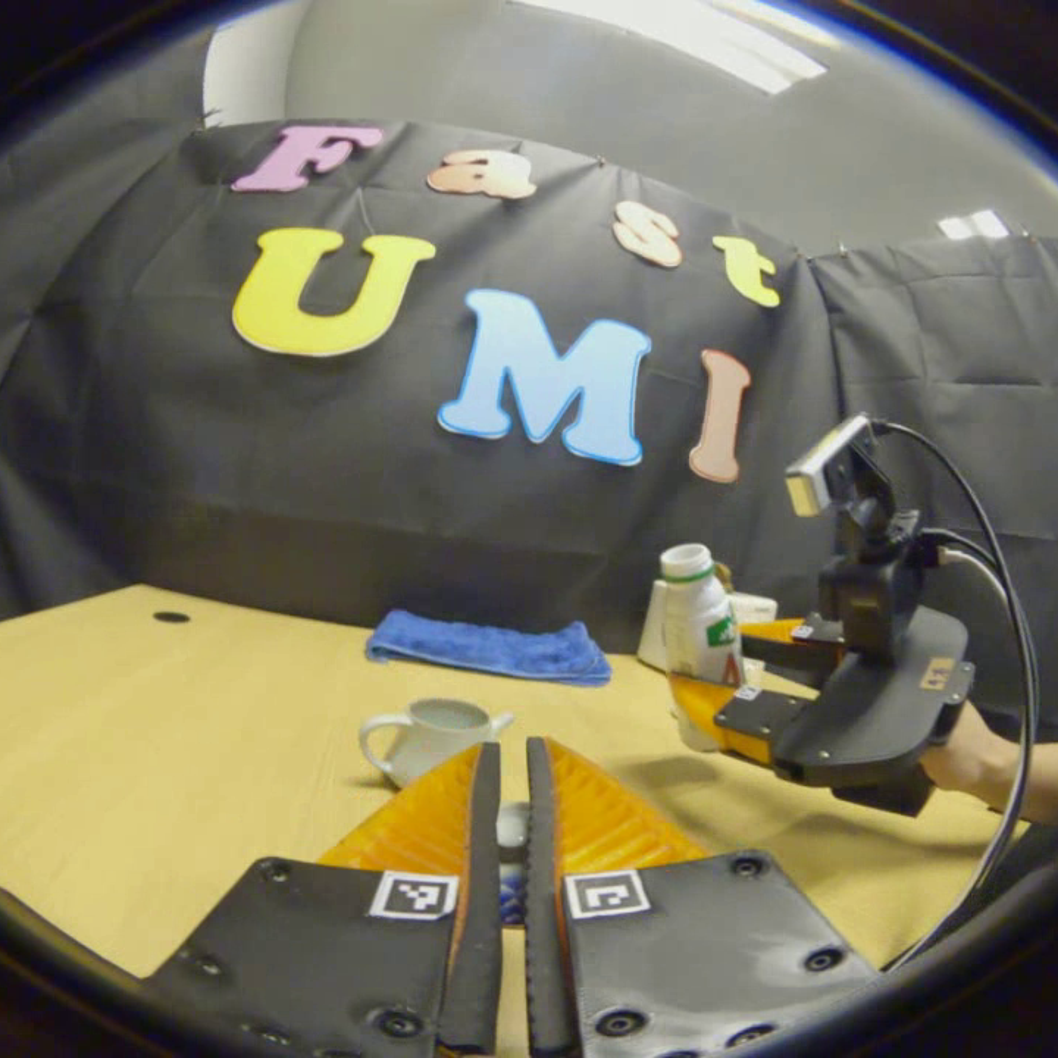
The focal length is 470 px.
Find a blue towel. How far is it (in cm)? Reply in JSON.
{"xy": [556, 656], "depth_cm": 70.9}
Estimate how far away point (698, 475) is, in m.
0.890
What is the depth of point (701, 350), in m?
0.894
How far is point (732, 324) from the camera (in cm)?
91.7
